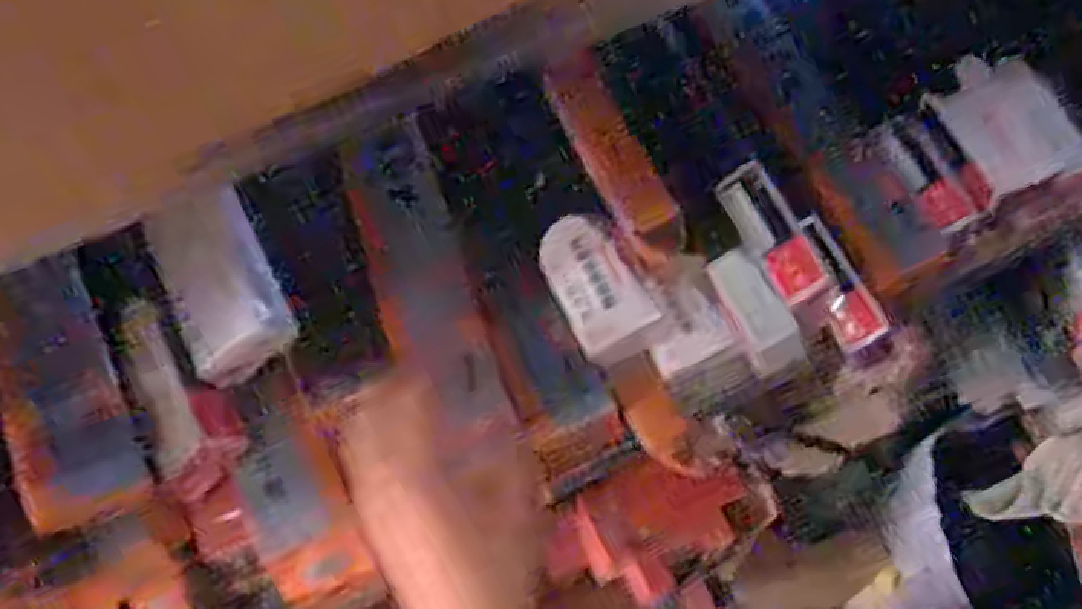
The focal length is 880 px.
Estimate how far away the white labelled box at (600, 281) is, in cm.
45.4
